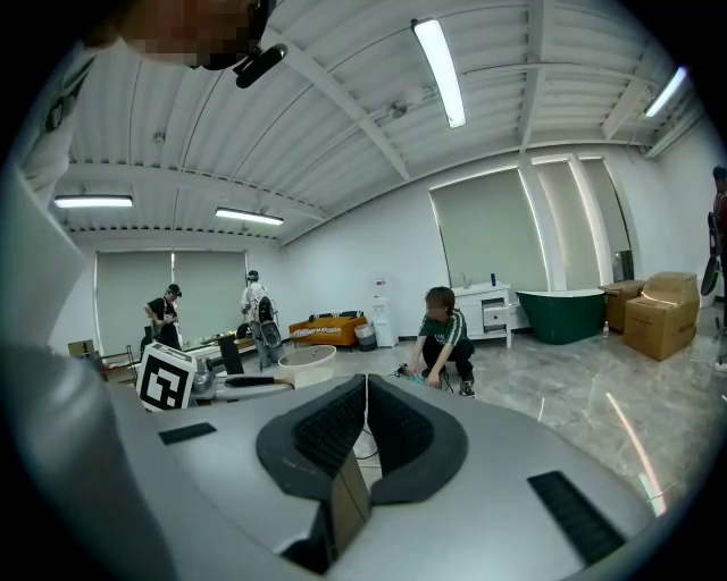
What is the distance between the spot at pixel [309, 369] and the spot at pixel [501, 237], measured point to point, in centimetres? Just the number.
307.7
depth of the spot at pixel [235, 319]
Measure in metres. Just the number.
3.556
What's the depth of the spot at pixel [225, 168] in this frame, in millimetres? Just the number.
1574
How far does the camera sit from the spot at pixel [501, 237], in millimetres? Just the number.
2136
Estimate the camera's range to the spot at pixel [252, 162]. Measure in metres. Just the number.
1.676
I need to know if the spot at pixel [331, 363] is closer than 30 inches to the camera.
no
